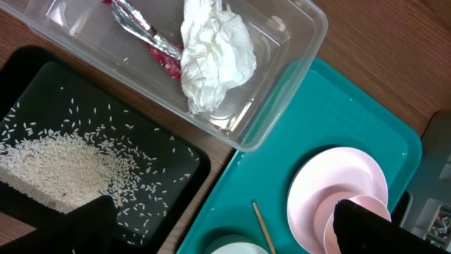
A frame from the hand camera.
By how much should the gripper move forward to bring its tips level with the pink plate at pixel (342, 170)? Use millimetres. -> Around 245 millimetres to go.
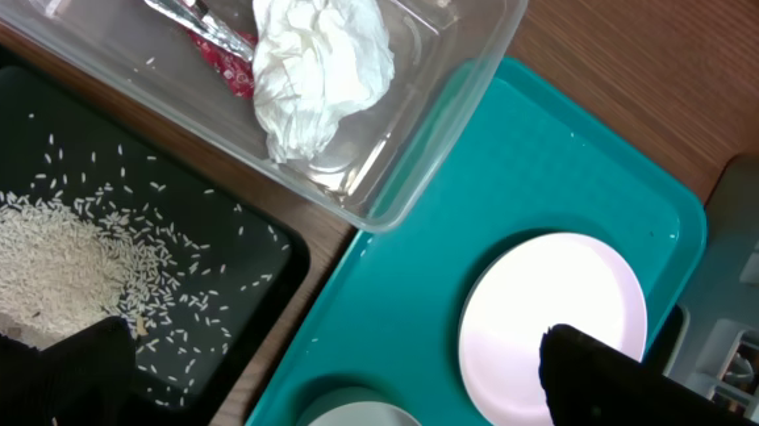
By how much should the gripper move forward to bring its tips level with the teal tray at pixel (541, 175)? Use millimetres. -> Around 282 millimetres to go.
